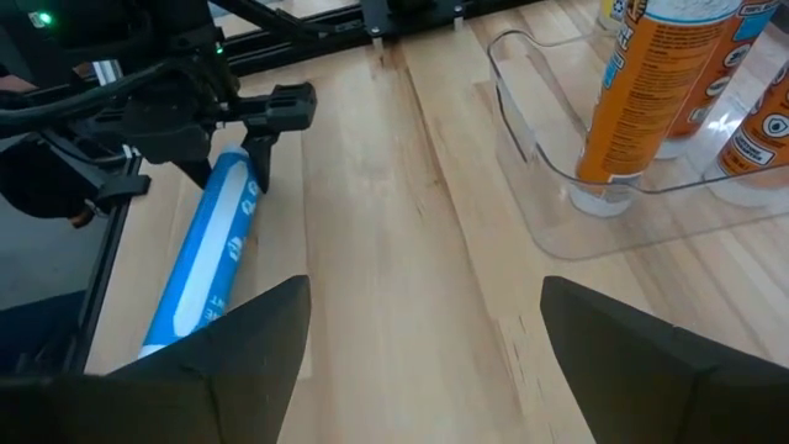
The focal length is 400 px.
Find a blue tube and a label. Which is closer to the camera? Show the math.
Blue tube: pixel (195, 296), depth ≈ 29.0 cm
Label: pixel (670, 32), depth ≈ 20.3 cm
Comparison: 20.3 < 29.0
Answer: label
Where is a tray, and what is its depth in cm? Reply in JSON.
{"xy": [546, 72], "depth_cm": 44.4}
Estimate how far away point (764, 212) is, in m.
0.309
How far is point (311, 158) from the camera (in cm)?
42.9
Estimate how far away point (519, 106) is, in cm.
42.2
